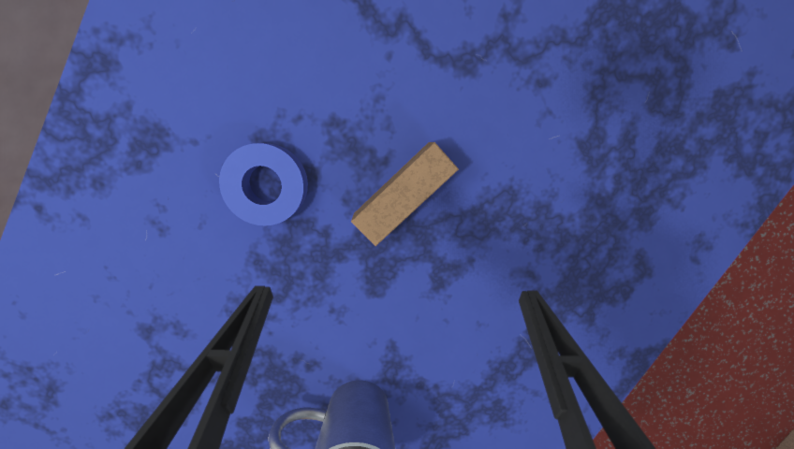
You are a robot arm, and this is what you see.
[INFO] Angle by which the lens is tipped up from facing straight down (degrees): 13 degrees
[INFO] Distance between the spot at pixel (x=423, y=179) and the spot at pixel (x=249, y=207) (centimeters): 14.4 cm
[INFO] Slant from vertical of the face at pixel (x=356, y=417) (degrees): 5 degrees
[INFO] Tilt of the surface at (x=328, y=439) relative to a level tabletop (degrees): 85 degrees
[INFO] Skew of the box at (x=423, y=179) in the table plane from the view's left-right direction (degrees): 43 degrees
